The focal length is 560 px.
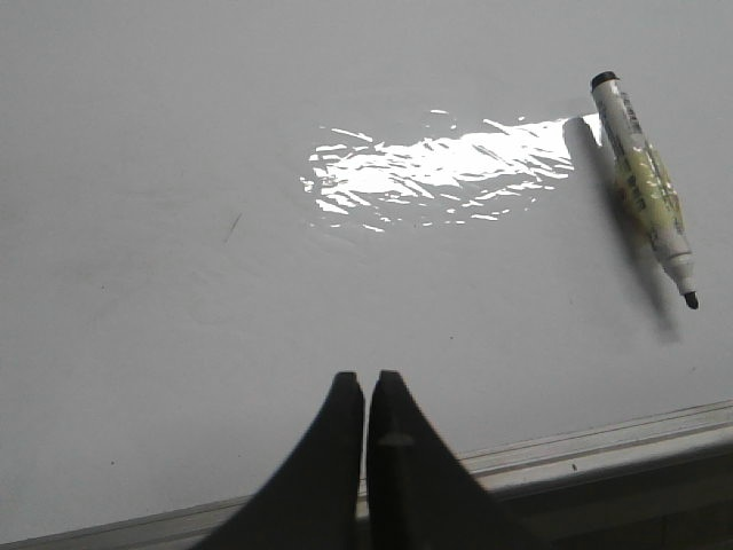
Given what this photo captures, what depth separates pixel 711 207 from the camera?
0.995ft

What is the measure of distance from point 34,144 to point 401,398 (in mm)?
276

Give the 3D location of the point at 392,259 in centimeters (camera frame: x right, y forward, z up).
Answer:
(1.3, 28.3, -0.4)

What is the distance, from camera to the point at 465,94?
1.063 feet

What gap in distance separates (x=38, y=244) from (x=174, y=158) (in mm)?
77

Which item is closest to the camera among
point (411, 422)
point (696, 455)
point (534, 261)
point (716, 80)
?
point (411, 422)

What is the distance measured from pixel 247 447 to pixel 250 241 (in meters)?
0.097

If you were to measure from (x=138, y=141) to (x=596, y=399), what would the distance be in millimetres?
261

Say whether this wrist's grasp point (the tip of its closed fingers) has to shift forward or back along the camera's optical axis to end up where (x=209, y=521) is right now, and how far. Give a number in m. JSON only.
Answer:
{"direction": "forward", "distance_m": 0.107}

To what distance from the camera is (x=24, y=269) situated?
26.9 centimetres

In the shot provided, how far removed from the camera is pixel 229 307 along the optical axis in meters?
0.269

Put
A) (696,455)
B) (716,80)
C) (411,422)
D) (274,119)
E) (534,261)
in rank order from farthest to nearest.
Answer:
(716,80) > (274,119) > (534,261) > (696,455) > (411,422)

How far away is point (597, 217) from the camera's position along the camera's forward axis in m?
0.298

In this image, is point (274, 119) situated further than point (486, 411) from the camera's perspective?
Yes

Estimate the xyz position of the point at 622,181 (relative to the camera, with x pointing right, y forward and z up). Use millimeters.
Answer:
(129, 288, 36)

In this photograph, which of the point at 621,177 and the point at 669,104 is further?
the point at 669,104

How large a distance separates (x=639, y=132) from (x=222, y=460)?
0.824ft

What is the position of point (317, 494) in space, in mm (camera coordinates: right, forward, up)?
(-6, 72, -30)

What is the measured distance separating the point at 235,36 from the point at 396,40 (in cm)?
9.4

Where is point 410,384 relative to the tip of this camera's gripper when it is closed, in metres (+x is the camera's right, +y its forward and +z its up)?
(0.020, 0.143, -0.028)

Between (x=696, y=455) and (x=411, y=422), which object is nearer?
(x=411, y=422)

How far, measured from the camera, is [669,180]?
0.919ft

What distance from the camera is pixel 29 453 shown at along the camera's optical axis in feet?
0.786

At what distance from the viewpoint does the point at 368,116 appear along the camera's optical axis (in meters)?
0.315

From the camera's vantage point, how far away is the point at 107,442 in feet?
0.798

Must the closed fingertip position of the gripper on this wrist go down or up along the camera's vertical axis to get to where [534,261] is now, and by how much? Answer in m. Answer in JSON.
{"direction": "up", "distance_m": 0.028}

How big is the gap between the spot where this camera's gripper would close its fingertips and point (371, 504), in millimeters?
19
